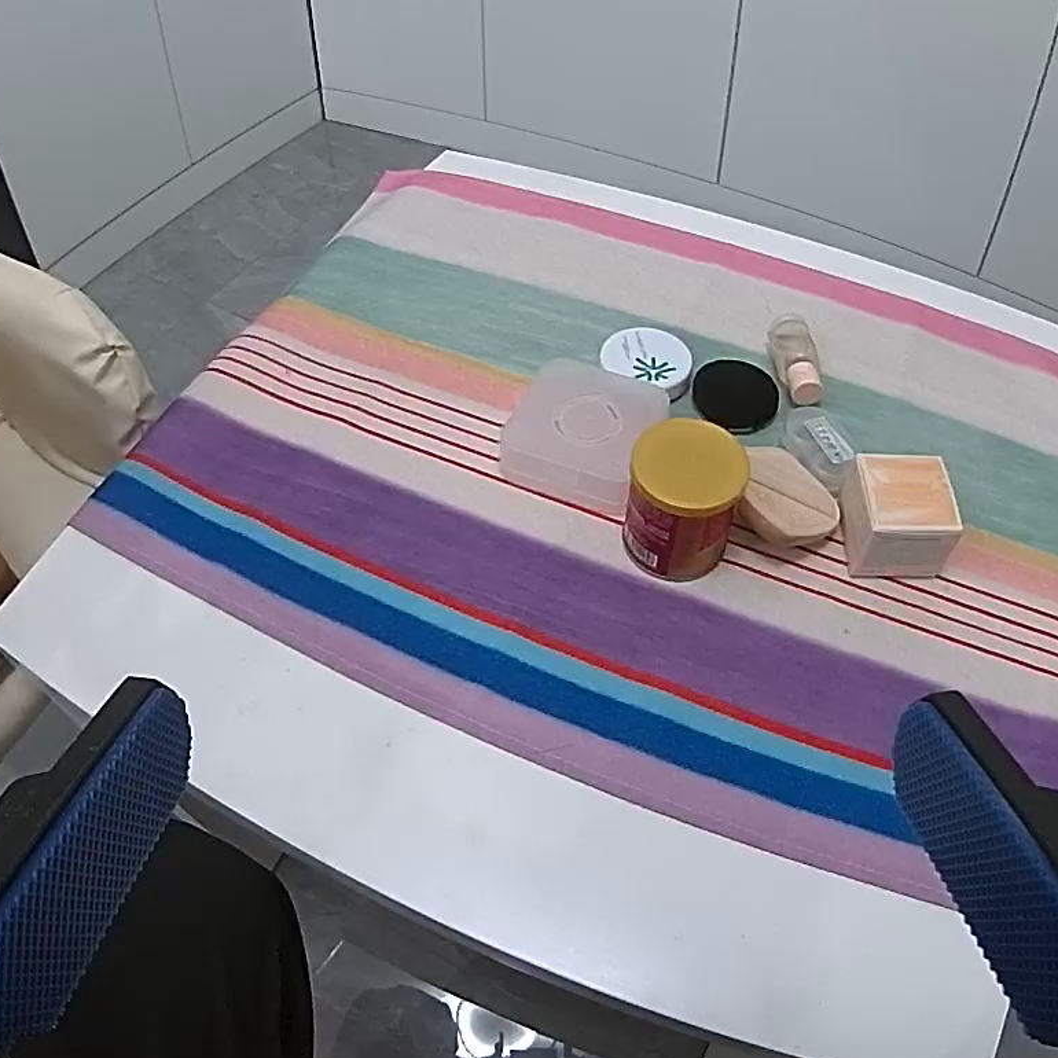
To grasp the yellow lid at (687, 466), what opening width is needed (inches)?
approx. 2.3 in
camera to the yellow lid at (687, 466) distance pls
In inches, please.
approx. 15.5 in
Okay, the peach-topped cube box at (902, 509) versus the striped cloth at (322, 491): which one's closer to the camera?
the peach-topped cube box
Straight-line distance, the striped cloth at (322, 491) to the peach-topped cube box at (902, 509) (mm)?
approx. 309 mm
